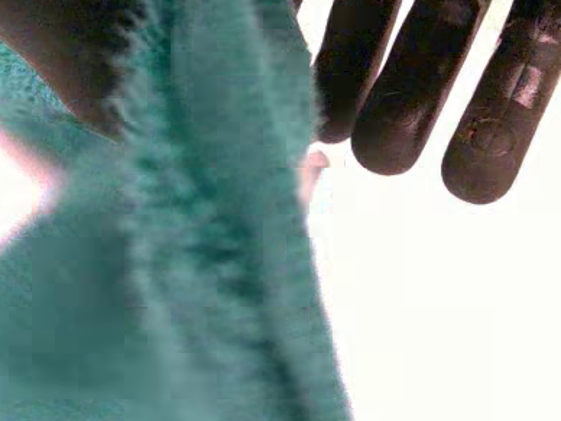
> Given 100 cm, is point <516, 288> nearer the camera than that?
Yep
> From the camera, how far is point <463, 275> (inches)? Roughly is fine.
Around 18 in.
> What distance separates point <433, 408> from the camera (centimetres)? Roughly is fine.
It's about 39 cm away.
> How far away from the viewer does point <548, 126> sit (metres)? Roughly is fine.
I'd say 0.65 m.
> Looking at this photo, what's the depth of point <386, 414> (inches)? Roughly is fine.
Somewhere near 15 in.
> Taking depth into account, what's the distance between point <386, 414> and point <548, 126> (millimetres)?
Straight line: 443 mm.
